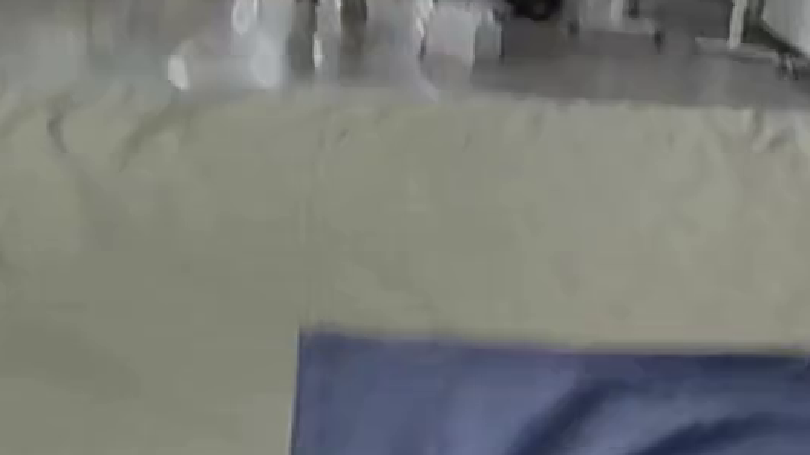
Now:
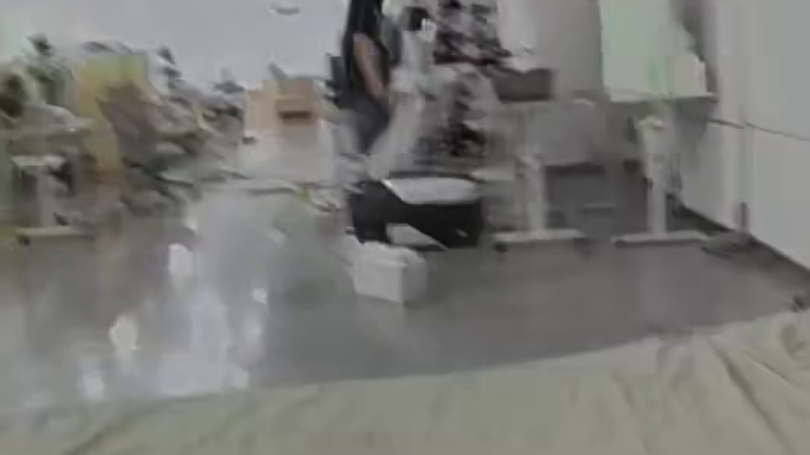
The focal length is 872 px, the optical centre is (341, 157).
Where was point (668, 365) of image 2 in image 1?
[765, 131]
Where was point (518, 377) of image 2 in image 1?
[615, 114]
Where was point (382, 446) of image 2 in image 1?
[481, 149]
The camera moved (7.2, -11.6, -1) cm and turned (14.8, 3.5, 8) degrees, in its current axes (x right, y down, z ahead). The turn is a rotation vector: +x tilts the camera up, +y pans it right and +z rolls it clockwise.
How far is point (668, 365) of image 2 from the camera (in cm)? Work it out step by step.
In image 1: (765, 131)
Lens distortion: too large to triangulate
Depth ≈ 118.8 cm
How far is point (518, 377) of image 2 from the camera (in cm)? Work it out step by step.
In image 1: (615, 114)
Lens distortion: too large to triangulate
Depth ≈ 121.4 cm
